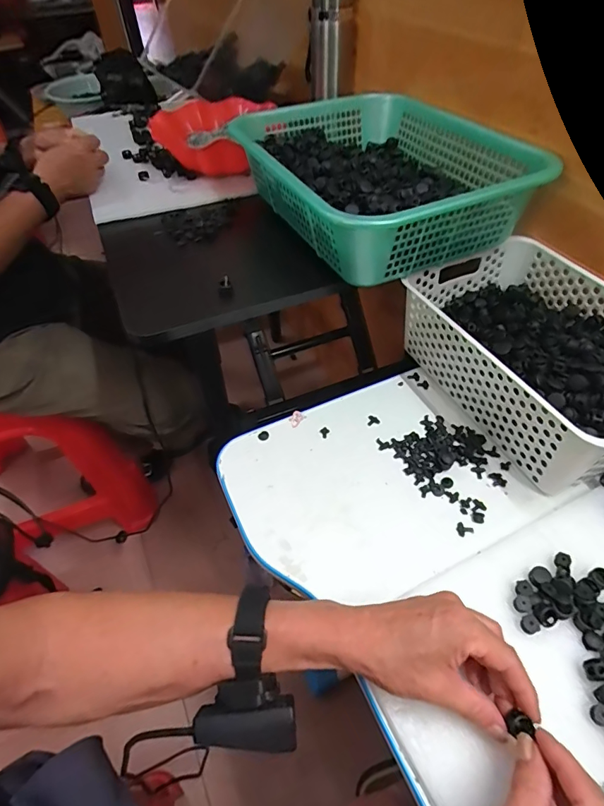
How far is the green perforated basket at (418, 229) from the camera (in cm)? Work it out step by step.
Edge pixels: (270, 206), (557, 158)
Real span ≈ 39.1 cm
Span in the image = √((557 - 270)² + (206 - 158)²) = 291 px
Focal length ≈ 450 px
Distance = focal length × real span / span in the image = 450 × 39.1 / 291 = 60.5 cm
